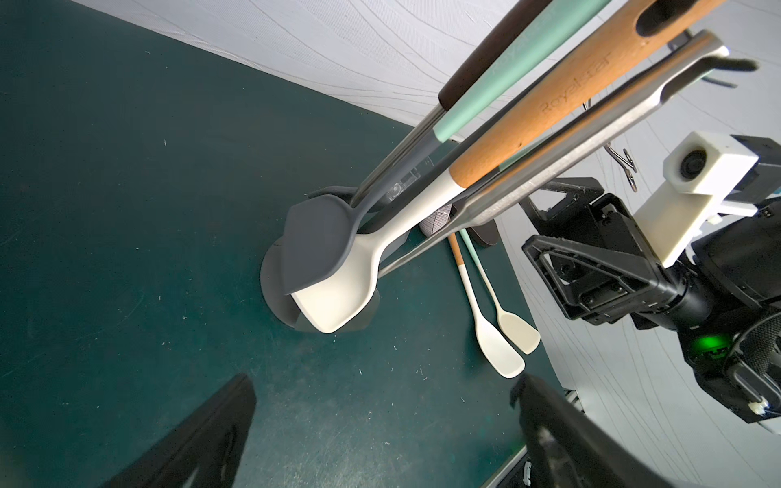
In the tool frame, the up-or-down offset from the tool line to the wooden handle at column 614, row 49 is 101 mm up.
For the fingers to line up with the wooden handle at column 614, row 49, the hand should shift 92 mm to the right.
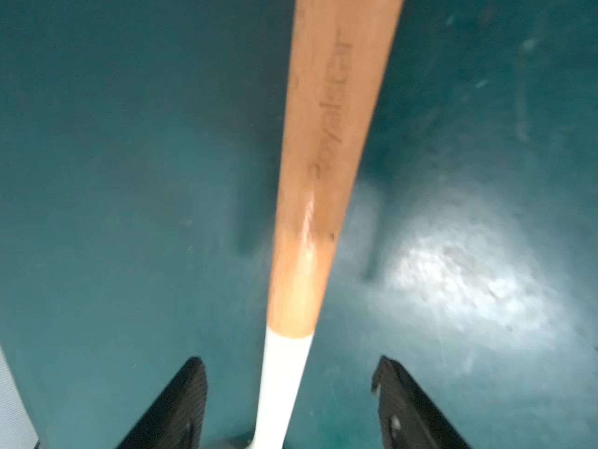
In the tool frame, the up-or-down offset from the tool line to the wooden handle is 92 mm up.
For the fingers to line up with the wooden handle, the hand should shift 10 mm to the right.
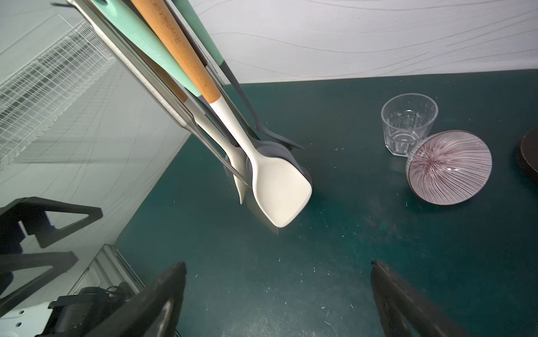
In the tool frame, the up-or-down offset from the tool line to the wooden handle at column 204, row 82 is 71 mm up.
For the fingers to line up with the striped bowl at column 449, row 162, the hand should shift 272 mm to the right.
